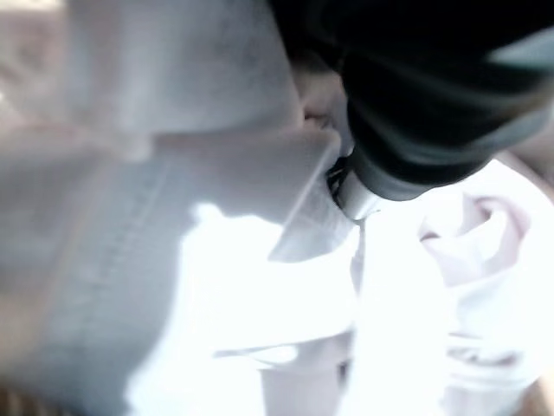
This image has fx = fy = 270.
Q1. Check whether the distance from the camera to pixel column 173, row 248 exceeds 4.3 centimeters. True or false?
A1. true

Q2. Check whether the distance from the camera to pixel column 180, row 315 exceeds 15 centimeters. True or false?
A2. false

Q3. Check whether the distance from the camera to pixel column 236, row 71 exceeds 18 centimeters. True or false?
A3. false

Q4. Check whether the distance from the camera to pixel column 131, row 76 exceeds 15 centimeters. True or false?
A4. false

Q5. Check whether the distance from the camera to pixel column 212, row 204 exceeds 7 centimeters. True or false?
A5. true

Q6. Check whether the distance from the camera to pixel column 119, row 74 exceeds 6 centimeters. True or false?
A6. true

